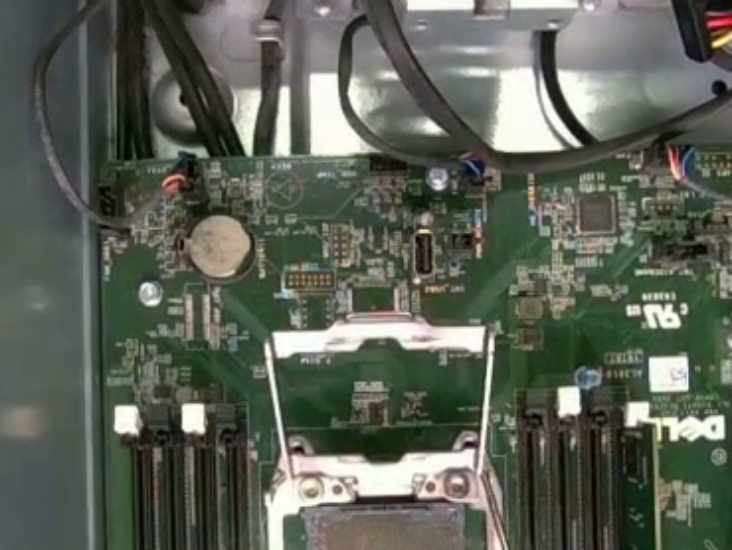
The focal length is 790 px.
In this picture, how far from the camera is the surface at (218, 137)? approx. 10.9in
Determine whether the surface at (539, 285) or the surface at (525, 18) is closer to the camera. the surface at (525, 18)
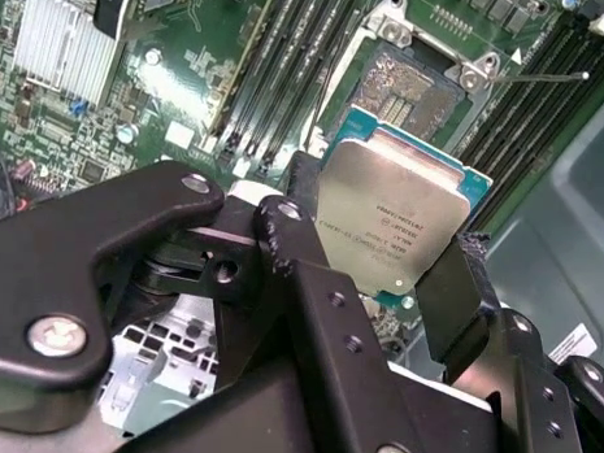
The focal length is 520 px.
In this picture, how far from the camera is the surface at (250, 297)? approx. 4.2in
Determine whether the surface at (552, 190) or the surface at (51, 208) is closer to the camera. the surface at (51, 208)
